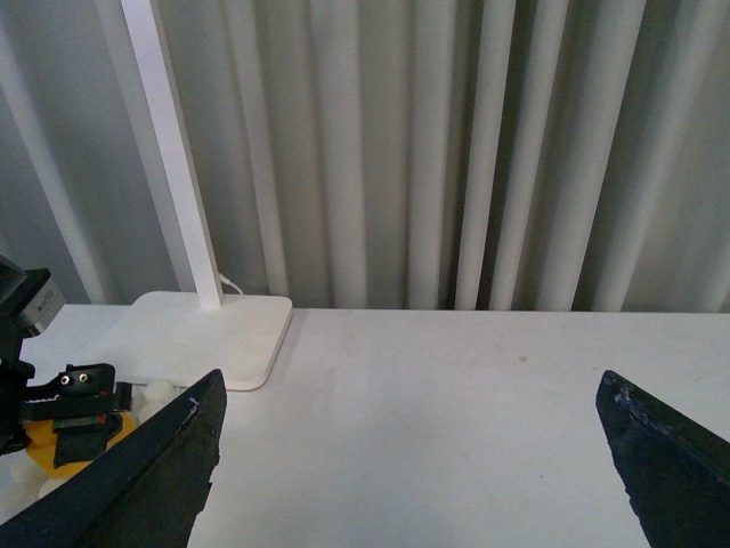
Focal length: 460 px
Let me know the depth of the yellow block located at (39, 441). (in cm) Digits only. 28.2
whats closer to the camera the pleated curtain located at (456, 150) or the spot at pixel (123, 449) spot at pixel (123, 449)
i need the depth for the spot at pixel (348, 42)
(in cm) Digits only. 47.8
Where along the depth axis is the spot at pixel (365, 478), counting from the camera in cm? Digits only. 38.6
